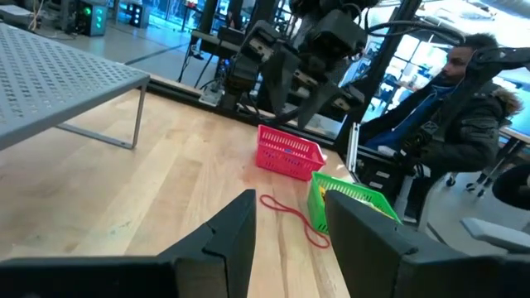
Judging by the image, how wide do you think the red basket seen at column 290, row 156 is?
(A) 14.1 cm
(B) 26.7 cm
A
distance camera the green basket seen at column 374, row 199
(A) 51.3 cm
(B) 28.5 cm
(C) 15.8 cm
A
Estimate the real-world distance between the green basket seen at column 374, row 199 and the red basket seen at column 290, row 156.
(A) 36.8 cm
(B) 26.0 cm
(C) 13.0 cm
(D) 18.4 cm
D
